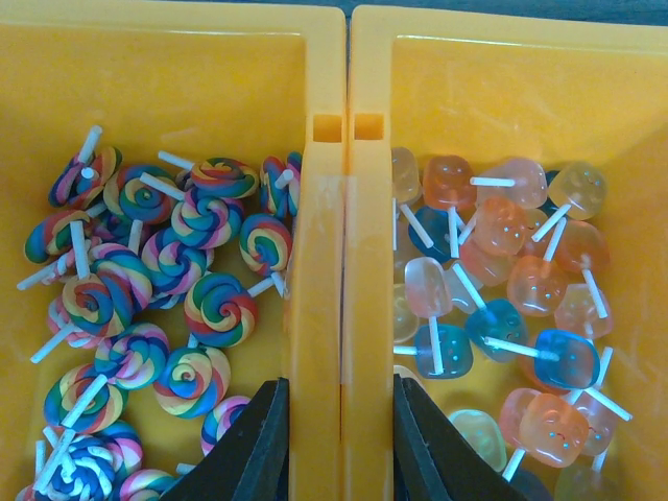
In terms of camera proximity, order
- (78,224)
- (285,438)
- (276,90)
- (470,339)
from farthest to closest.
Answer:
(470,339) → (78,224) → (276,90) → (285,438)

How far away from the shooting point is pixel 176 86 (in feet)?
0.398

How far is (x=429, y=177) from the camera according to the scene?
165 mm

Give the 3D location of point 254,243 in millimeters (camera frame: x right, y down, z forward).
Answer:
(-32, -4, 157)

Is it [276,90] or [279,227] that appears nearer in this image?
[276,90]

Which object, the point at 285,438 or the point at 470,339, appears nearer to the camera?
the point at 285,438

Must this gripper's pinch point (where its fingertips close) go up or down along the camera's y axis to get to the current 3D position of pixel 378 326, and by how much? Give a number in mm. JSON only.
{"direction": "up", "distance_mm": 20}

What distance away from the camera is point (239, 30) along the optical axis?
0.336 feet

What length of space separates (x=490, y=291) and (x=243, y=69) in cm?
12.4

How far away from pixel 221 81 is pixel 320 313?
3.07 inches

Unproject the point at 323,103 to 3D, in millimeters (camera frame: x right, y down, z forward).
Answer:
(-4, -36, 97)

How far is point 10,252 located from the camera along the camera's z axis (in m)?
0.141

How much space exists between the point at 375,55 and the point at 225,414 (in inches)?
4.89

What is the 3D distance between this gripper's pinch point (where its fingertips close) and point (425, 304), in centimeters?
7.3

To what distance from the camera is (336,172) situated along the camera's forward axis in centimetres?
9.1

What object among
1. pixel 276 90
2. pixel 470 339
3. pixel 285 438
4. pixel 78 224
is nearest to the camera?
pixel 285 438

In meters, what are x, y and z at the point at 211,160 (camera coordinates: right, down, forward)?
(-0.049, -0.036, 0.158)

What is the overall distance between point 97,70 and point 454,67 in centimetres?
10.2

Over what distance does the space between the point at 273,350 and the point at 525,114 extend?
0.408ft

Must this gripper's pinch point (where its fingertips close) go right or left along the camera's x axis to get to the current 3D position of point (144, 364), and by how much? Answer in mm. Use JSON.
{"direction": "left", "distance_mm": 70}

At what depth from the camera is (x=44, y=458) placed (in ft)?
0.484

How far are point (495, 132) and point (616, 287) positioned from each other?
0.275 feet

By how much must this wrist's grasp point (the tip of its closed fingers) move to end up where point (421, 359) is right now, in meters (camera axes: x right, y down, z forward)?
(0.032, 0.006, 0.064)

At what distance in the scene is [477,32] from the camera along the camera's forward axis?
10.4 centimetres

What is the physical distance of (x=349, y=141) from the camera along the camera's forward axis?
9.5 centimetres

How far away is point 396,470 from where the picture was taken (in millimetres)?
86

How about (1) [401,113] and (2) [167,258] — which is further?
(2) [167,258]
